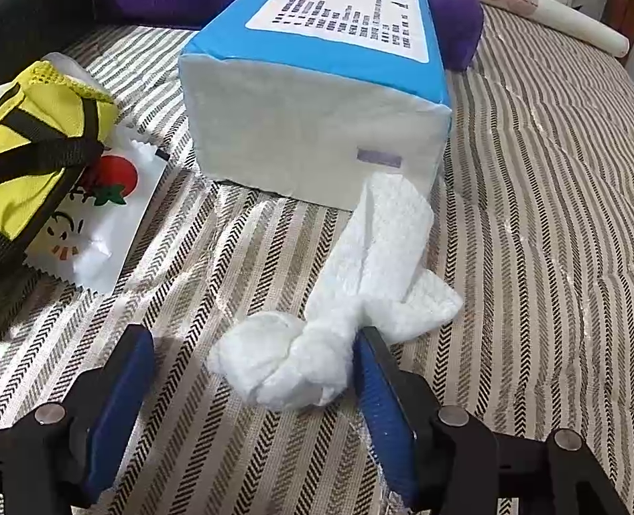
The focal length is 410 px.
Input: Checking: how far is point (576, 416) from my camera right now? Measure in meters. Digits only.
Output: 0.118
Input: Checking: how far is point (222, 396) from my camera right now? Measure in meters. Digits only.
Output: 0.112
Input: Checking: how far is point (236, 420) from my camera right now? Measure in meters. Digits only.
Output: 0.109
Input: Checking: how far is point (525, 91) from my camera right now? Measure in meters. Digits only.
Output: 0.251
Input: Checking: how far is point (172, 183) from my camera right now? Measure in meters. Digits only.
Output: 0.156
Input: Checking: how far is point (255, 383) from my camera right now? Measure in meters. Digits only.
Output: 0.107
